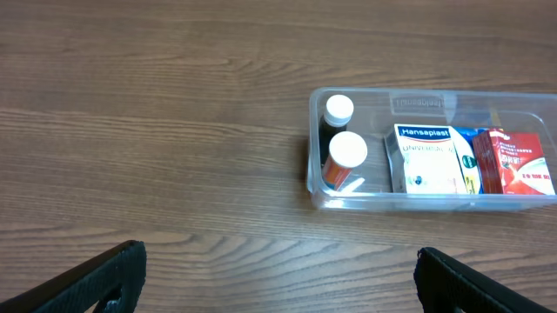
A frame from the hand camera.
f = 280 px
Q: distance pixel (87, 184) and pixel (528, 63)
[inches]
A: Around 28.9 inches
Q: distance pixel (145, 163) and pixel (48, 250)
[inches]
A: Around 5.8 inches
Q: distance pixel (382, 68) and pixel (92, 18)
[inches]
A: Around 20.0 inches
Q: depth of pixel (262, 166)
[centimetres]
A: Around 39.2 centimetres
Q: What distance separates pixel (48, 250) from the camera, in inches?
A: Around 13.2 inches
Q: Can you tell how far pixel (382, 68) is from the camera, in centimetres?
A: Around 47.4 centimetres
